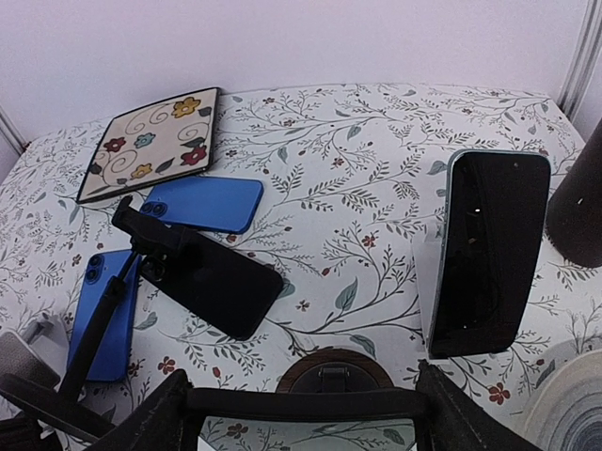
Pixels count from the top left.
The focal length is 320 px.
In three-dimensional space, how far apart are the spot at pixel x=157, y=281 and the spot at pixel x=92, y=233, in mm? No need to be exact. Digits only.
145

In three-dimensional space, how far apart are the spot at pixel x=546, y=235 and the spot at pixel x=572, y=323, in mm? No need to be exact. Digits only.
100

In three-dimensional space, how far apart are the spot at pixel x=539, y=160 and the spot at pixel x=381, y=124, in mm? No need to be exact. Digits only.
269

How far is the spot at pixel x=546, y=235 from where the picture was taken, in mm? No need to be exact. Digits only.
271

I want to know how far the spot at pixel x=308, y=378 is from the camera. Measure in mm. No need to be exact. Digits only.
216

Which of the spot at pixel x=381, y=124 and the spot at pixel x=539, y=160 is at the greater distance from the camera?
spot at pixel x=381, y=124

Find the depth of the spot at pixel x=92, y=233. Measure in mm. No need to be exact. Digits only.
350

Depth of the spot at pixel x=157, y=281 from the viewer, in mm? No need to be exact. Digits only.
292

